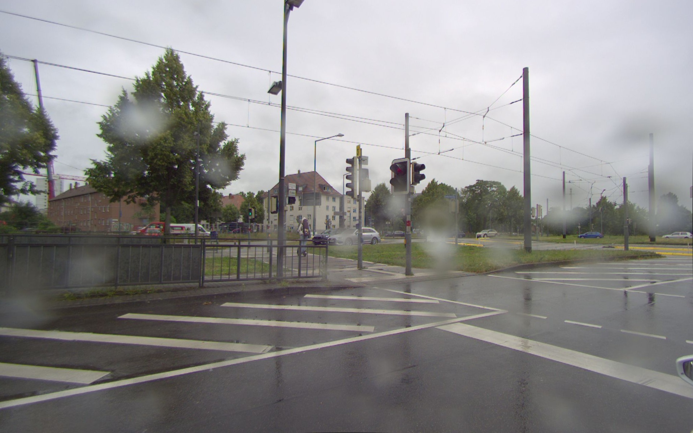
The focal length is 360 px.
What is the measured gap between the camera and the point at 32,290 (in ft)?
19.4

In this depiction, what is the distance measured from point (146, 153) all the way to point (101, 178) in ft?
14.1

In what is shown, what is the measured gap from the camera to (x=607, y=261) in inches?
512

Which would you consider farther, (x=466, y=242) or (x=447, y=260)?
(x=466, y=242)

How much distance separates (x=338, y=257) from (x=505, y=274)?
283 inches

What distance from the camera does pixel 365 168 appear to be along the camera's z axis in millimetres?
12680

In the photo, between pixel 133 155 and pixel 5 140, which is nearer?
pixel 5 140

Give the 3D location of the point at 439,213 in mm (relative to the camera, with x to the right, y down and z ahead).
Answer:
(19635, -1212, 76960)

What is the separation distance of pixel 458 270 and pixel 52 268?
9.35m

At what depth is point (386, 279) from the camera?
869 cm

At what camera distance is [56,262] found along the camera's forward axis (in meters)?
5.90

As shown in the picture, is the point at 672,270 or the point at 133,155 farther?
the point at 133,155

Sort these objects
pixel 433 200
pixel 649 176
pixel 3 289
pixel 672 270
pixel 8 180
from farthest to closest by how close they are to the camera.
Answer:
pixel 433 200
pixel 649 176
pixel 8 180
pixel 672 270
pixel 3 289

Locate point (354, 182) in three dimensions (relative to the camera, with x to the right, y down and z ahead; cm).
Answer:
(19, -119, 1210)

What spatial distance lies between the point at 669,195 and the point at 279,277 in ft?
304

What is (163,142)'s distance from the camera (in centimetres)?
2376

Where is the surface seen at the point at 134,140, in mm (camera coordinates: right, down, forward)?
(-15370, -5412, 25428)

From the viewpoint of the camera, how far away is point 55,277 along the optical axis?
5.92 meters

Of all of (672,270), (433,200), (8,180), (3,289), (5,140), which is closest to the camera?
(3,289)

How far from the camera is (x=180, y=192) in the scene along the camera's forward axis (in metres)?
31.4

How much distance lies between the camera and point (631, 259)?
1355cm

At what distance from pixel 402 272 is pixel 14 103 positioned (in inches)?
1051

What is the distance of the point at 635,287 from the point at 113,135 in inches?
1174
